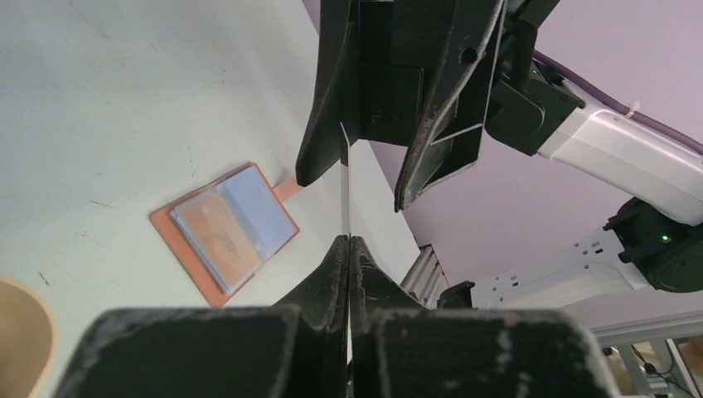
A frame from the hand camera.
> Please report the distance between the lens and the spot at pixel 152,206. Write numbers in words.
Thirty-one centimetres.
> Give me the depth of the spot at pixel 264,303. Write numbers in words.
Thirty-eight centimetres.
> How much extra depth does the spot at pixel 676,255 have over the spot at pixel 75,210? Write numbers in words.
Eight centimetres.
> Quick one: the spot at pixel 424,230 or the spot at pixel 244,85, which is farther out from the camera?
The spot at pixel 424,230.
> Estimate how far from the lens the spot at pixel 226,114 is. Write numbers in words.
Forty-four centimetres.
